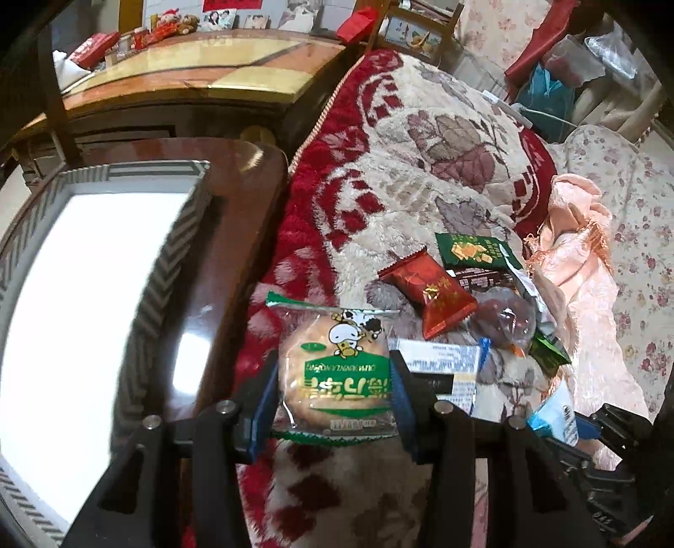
**Question:** Checking: how far is point (x=185, y=352) from my camera right now?
(A) 88 millimeters
(B) 53 millimeters
(C) 145 millimeters
(D) 239 millimeters
**Answer:** C

**Question:** is the camera less than 200 millimeters away from the white tray located at (x=164, y=261)
(A) No
(B) Yes
**Answer:** B

**Question:** In this picture, how far from the camera is the round cake packet located at (x=337, y=375)?
(A) 99 millimeters
(B) 179 millimeters
**Answer:** A

**Question:** Between the tabletop located at (x=235, y=236) and point (x=379, y=451), what's closest to the camera?
(A) the tabletop located at (x=235, y=236)
(B) point (x=379, y=451)
**Answer:** B

**Question:** Length of the straight line joining the tabletop located at (x=235, y=236) and the white tray located at (x=164, y=261)?
(A) 67 millimeters
(B) 30 millimeters
**Answer:** A

**Question:** Could you estimate how far point (x=358, y=473) is from the camera?
(A) 93 millimeters
(B) 142 millimeters
**Answer:** B

